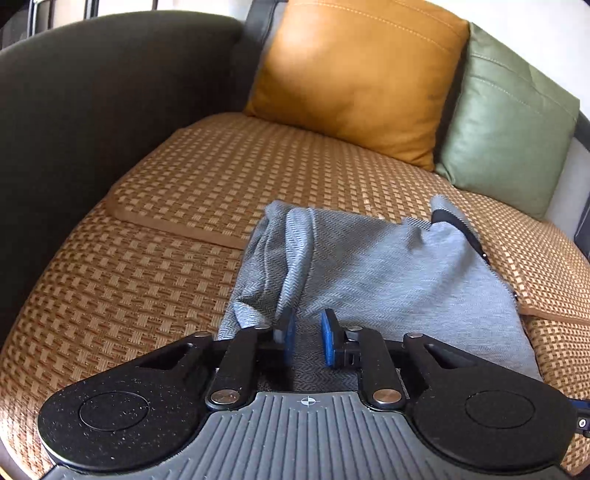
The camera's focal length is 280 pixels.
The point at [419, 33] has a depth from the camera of 403 mm.
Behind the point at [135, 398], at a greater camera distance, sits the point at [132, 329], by 112 mm.
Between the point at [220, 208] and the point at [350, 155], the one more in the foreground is the point at [220, 208].
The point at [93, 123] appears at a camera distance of 241 mm.
